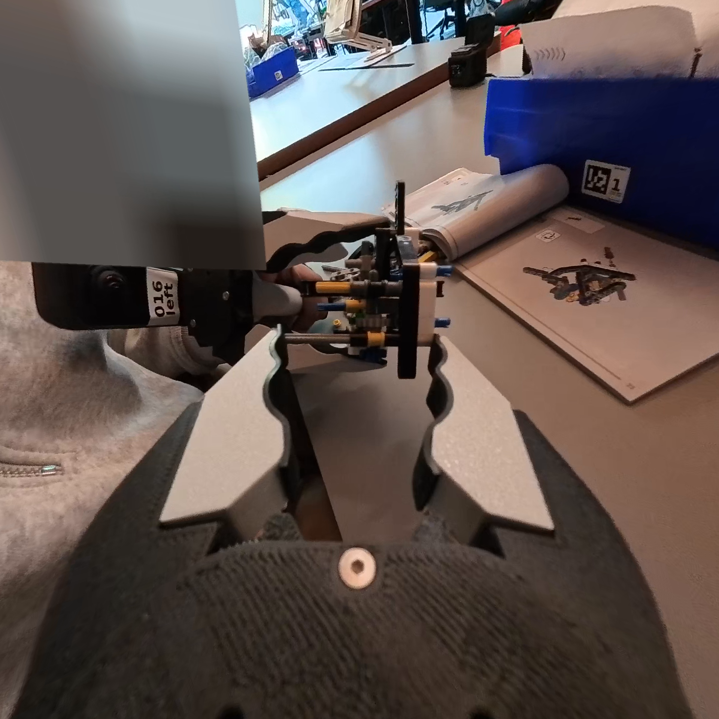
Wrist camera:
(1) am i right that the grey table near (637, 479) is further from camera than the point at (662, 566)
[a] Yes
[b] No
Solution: a
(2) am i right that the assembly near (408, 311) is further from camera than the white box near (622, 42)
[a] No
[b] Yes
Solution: a
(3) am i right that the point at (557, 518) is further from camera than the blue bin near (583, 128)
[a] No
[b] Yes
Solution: a
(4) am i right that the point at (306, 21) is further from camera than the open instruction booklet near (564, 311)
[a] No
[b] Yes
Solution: b
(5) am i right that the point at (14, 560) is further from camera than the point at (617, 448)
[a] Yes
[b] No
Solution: b
